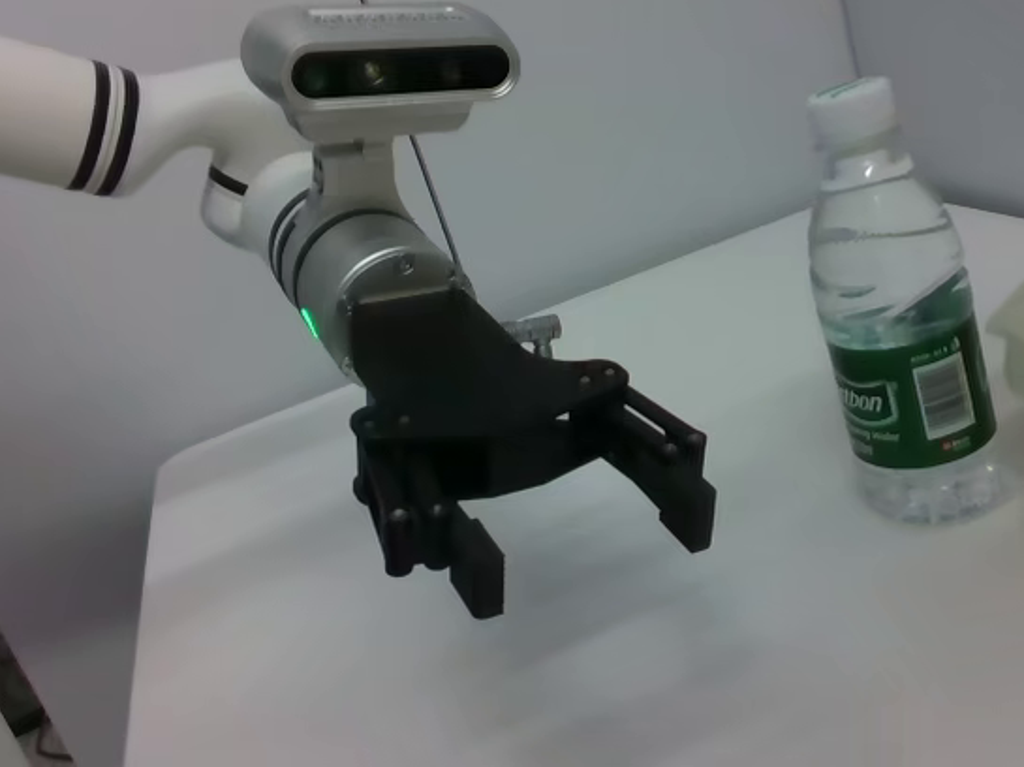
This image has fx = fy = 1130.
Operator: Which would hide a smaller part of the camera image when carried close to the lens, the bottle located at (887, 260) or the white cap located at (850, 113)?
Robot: The white cap.
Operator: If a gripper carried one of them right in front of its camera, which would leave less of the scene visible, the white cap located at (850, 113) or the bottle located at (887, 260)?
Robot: The bottle.
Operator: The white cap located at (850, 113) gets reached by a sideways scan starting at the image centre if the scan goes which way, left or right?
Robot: Right.
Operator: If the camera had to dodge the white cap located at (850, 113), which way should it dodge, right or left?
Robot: Left.
